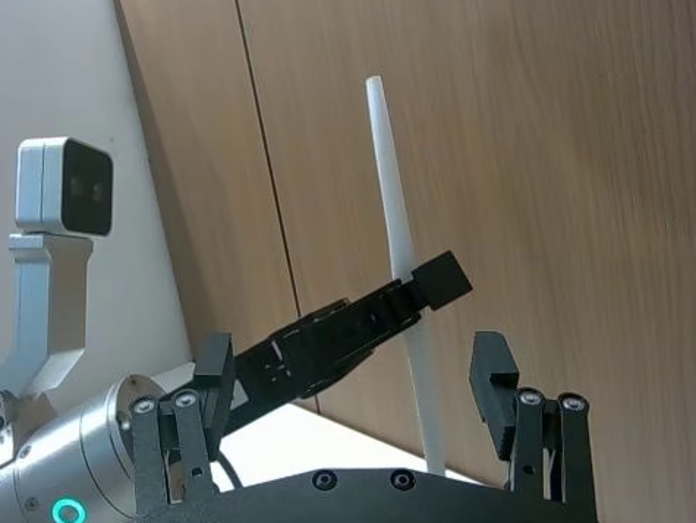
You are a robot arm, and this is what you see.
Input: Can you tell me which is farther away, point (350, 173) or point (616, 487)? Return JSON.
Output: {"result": "point (350, 173)"}
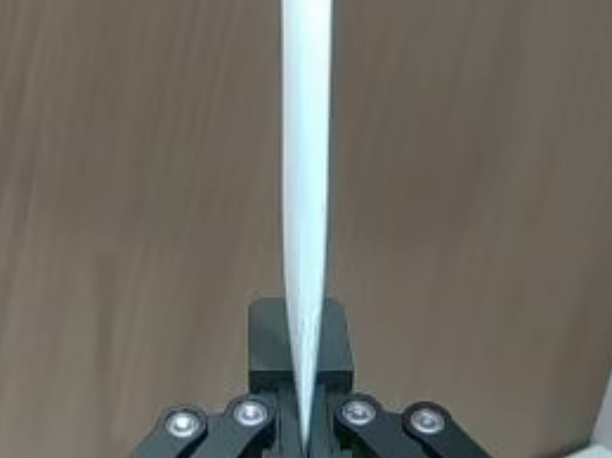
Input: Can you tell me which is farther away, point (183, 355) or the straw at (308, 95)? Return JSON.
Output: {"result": "point (183, 355)"}
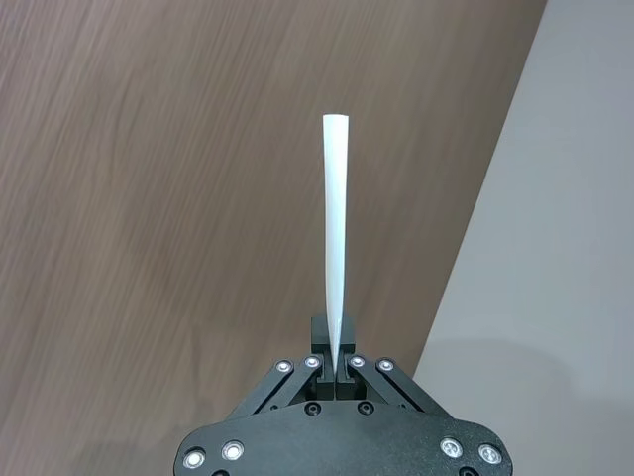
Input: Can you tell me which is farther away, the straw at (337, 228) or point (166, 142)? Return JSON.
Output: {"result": "point (166, 142)"}
